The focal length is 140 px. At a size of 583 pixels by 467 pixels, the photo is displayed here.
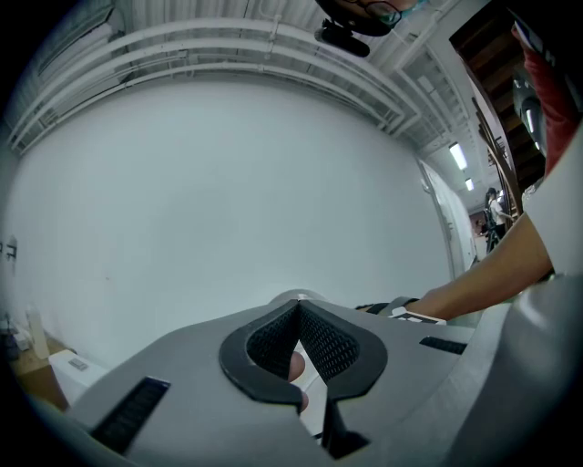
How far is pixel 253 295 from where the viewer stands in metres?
0.423

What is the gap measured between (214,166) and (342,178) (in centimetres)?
65.5

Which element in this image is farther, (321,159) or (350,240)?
(321,159)

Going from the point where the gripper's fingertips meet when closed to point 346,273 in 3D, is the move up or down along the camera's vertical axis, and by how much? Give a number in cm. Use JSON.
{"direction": "down", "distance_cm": 12.5}

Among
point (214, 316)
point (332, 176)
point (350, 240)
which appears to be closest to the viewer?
point (214, 316)

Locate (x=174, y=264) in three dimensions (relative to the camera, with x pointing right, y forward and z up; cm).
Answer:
(-39.6, 36.9, -10.7)

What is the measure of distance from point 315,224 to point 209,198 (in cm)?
43.9

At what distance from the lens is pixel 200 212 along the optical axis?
442 millimetres

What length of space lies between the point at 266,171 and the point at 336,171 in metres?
0.405

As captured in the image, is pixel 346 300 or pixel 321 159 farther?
pixel 321 159

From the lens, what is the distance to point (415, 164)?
1.375 meters

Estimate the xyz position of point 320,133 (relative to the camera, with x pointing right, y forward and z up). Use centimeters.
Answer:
(17.8, 79.8, 65.8)

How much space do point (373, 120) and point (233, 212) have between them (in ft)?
6.204

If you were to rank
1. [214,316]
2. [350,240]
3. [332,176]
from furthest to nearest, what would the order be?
[332,176] > [350,240] > [214,316]

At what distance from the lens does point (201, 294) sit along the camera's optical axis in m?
0.372

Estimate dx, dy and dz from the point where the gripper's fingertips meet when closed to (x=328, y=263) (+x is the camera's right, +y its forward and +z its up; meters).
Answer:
(0.135, 0.437, -0.074)

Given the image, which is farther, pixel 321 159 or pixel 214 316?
pixel 321 159

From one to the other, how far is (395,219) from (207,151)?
3.789 ft

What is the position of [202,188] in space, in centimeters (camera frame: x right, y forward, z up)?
(-35.3, 46.7, 17.0)

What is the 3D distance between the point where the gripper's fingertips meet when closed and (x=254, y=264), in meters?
0.377

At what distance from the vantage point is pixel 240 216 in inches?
19.17

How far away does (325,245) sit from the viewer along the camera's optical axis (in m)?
0.566

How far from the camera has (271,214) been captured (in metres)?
0.527

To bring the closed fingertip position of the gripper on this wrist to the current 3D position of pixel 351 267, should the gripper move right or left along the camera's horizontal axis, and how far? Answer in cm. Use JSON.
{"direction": "right", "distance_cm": 24.9}

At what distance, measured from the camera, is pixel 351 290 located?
544mm

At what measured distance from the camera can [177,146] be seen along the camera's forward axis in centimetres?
47.1

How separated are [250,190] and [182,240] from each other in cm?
31.6
